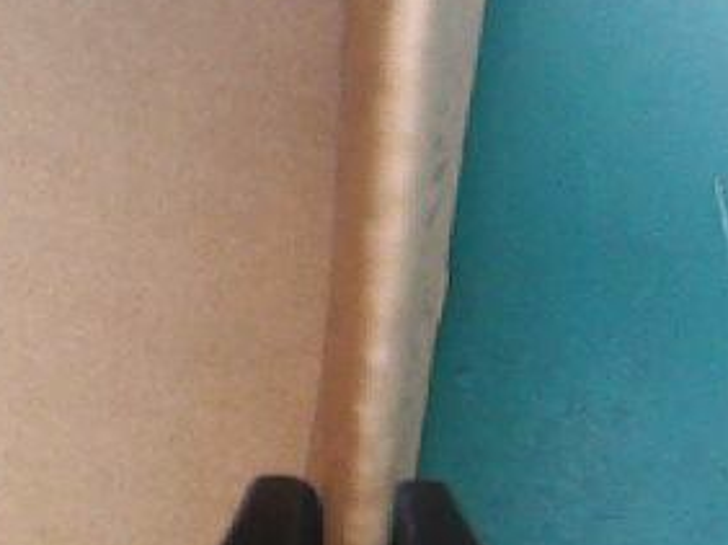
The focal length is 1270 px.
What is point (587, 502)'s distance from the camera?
0.202 meters

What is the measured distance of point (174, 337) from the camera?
0.668 ft

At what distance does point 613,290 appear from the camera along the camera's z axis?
194 millimetres

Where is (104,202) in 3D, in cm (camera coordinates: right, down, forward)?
(-4.1, -1.1, 19.9)

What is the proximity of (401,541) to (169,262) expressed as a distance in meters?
0.104

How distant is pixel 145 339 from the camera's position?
0.671 ft

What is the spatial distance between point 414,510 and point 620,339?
3.61 inches

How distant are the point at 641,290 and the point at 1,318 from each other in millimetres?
102

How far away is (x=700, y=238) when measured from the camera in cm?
19.0

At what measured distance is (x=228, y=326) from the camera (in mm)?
202

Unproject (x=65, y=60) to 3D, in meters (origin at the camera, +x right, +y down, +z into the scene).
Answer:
(-0.046, -0.032, 0.193)

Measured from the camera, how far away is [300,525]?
108mm

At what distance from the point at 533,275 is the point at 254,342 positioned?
45mm

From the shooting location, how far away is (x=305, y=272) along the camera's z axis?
0.648 feet

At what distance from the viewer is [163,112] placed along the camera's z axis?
19.4cm

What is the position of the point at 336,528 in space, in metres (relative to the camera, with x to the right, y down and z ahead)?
(-0.002, 0.022, 0.108)

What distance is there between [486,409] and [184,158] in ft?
0.202

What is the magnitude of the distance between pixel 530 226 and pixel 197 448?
6.5 cm
